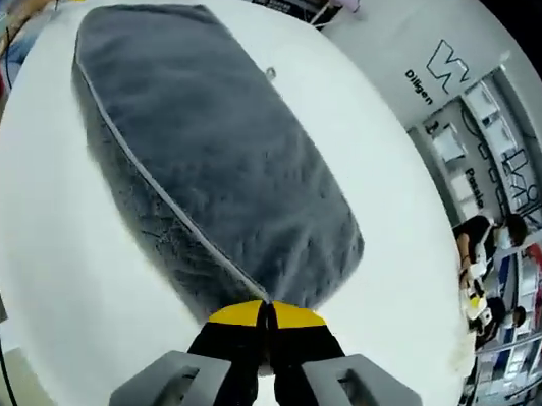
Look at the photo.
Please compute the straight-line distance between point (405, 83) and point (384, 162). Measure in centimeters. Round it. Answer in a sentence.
The distance is about 227 cm.
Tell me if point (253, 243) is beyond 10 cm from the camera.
Yes.
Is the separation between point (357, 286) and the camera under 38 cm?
Yes.
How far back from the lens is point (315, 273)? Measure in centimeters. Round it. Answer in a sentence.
The camera is 23 cm from point (315, 273).
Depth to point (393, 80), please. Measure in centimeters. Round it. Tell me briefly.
193 cm.
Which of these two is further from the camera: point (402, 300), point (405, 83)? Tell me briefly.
Farther: point (405, 83)
